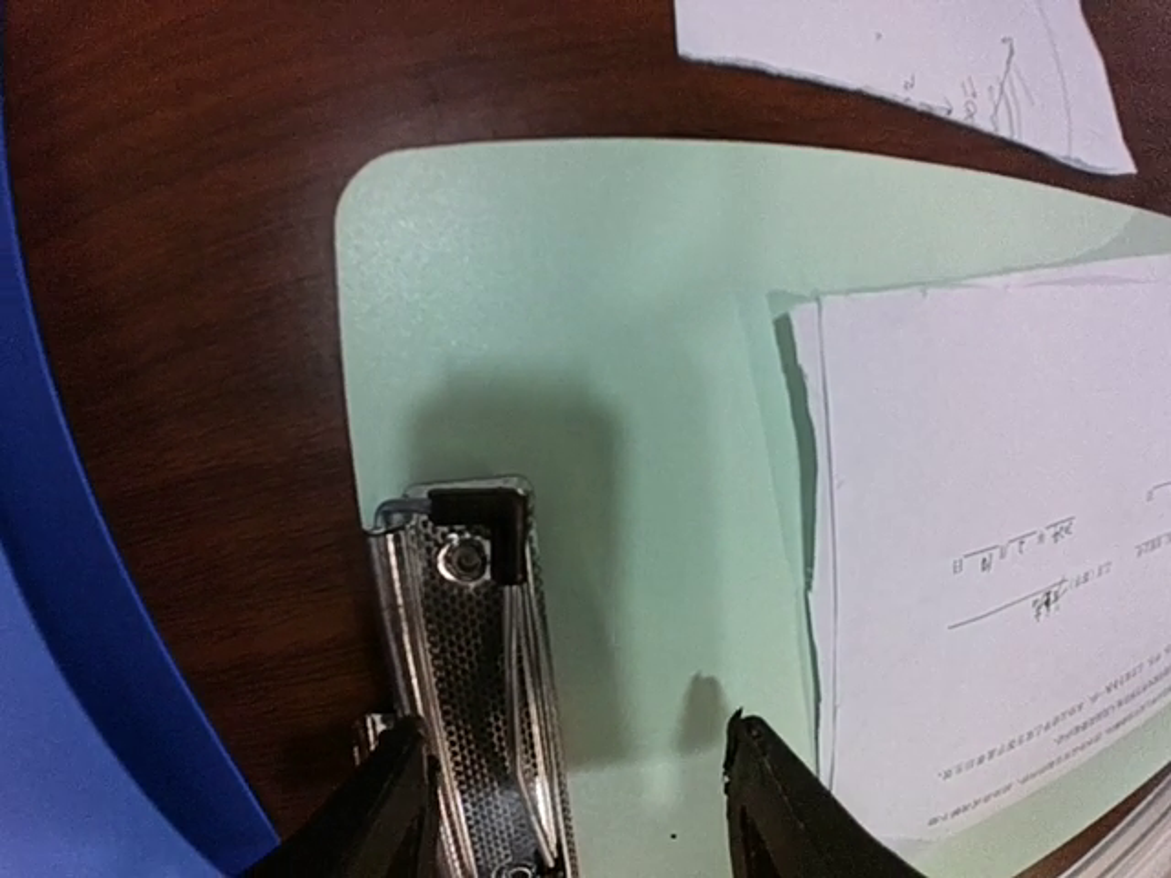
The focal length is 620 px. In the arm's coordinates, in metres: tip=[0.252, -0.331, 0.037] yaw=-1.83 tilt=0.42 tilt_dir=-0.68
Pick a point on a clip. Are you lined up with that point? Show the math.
Clip: at (474, 695)
Going straight down, the gripper lands at: (565, 700)
Error right in the image ≈ -0.017 m
Error up in the image ≈ 0.003 m
Image right, in the arm's axes = (cos(yaw), sin(yaw)) = (cos(-1.83), sin(-1.83)) = (-0.256, -0.967)
Image up, in the arm's axes = (-sin(yaw), cos(yaw)) = (0.967, -0.256)
Move = error right × image right + error up × image up = -0.017 × (-0.256, -0.967) + 0.003 × (0.967, -0.256) = (0.007, 0.016) m
New position = tip + move = (0.252, -0.331) + (0.007, 0.016) = (0.259, -0.315) m
Length of the move = √(0.007² + 0.016²) = 0.017 m
Lined up (within 0.02 m)? 0.017 < 0.02, so yes
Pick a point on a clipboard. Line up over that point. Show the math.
Clipboard: at (551, 275)
Going straight down, the gripper lands at: (565, 700)
Error right in the image ≈ -0.002 m
Error up in the image ≈ 0.078 m
Image right, in the arm's axes = (cos(yaw), sin(yaw)) = (cos(-1.83), sin(-1.83)) = (-0.256, -0.967)
Image up, in the arm's axes = (-sin(yaw), cos(yaw)) = (0.967, -0.256)
Move = error right × image right + error up × image up = -0.002 × (-0.256, -0.967) + 0.078 × (0.967, -0.256) = (0.076, -0.018) m
New position = tip + move = (0.252, -0.331) + (0.076, -0.018) = (0.328, -0.349) m
Length of the move = √(0.076² + (-0.018)²) = 0.078 m
Already lined up (within 0.02 m)? 0.078 ≥ 0.02, so no
